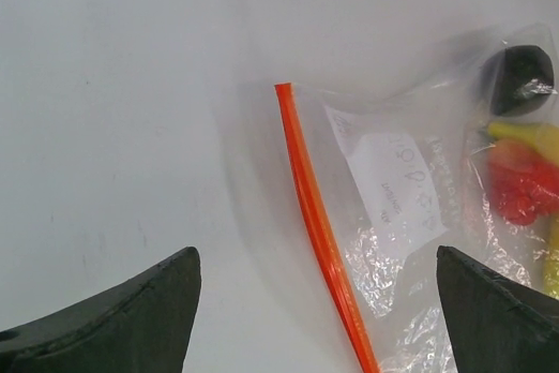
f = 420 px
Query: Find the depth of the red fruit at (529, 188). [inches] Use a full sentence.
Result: Looking through the camera, the red fruit at (529, 188) is about 13.1 in away.
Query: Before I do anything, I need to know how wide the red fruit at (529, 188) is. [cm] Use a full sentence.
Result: The span of the red fruit at (529, 188) from edge to edge is 6.9 cm.
